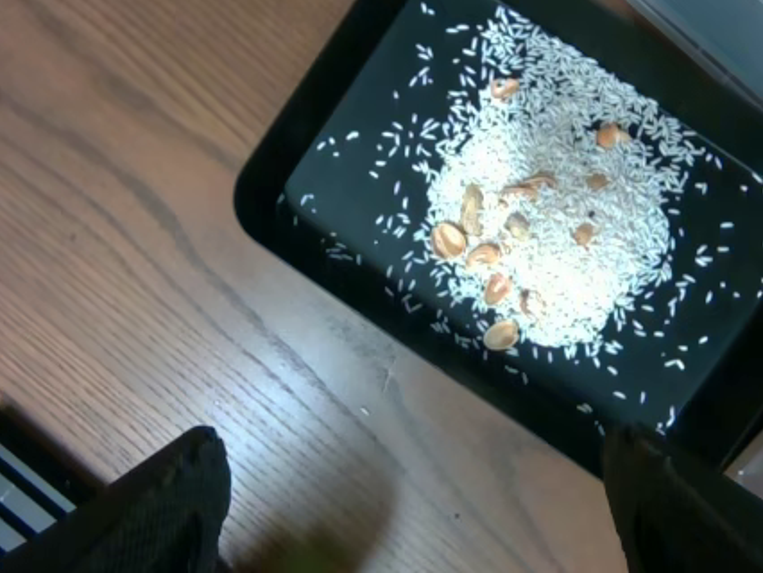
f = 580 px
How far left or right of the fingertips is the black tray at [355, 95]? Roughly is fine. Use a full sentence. To line the gripper up with the black tray at [355, 95], it needs to move 3 cm left.
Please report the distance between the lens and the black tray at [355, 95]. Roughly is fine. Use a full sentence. The black tray at [355, 95] sits 32 cm from the camera.
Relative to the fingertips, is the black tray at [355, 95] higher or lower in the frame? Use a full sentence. In the frame, the black tray at [355, 95] appears higher than the fingertips.
